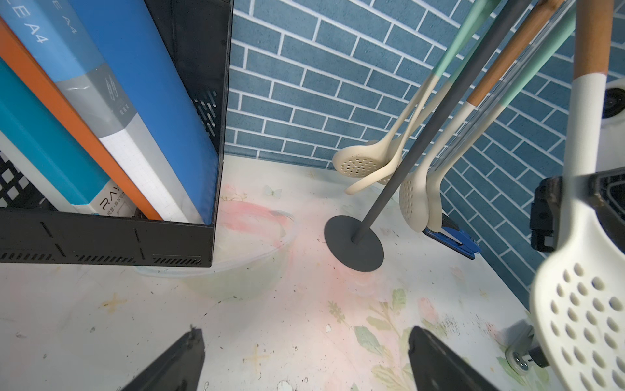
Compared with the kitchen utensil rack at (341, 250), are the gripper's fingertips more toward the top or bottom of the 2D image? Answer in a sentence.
The gripper's fingertips are closer to the bottom edge than the kitchen utensil rack at (341, 250).

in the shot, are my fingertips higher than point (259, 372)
Yes.

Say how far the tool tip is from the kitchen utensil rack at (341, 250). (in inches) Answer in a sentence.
Measured at the fingertips, my distance to the kitchen utensil rack at (341, 250) is 14.1 in.

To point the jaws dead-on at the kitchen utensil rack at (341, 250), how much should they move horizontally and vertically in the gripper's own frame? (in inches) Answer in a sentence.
The in-plane displacement from the gripper axis to the kitchen utensil rack at (341, 250) amounts to 2.9 in to the right and 7.2 in down.

